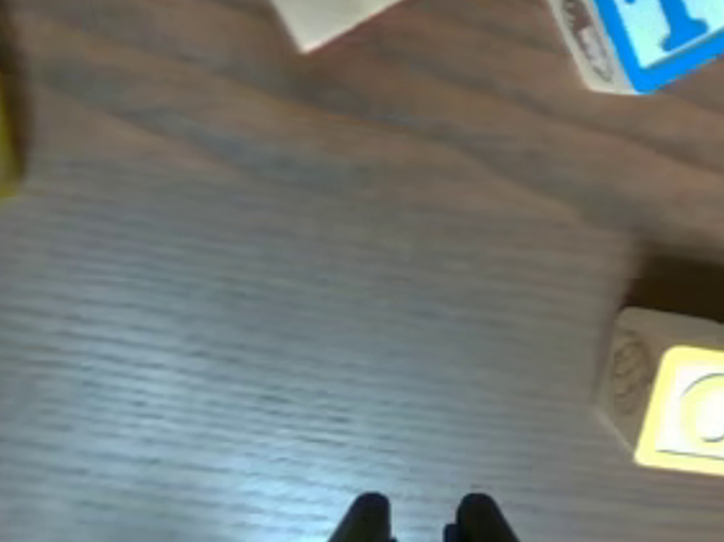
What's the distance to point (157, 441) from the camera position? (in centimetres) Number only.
21.4
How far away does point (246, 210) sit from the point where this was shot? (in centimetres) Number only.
20.2
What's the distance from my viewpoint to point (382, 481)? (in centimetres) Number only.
22.2
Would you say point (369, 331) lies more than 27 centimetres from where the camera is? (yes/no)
no
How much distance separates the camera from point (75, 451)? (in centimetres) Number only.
21.3
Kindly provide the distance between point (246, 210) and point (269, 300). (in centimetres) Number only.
2.3
